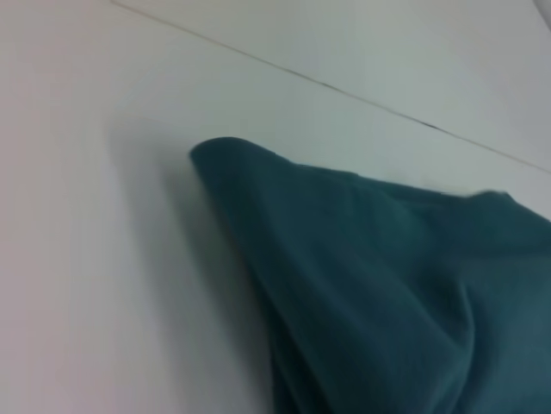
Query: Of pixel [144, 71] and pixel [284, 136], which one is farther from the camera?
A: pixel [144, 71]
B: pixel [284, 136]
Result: B
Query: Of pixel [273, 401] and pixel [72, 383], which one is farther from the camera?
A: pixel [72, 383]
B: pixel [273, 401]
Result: B
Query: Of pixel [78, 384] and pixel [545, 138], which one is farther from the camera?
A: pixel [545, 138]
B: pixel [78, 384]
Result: A
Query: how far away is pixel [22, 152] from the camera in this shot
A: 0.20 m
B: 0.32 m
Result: A
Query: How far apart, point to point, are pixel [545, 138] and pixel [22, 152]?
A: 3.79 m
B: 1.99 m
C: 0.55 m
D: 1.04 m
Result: C
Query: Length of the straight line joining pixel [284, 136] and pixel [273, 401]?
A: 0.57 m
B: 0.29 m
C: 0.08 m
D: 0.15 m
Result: D
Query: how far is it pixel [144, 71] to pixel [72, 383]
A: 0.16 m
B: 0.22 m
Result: A
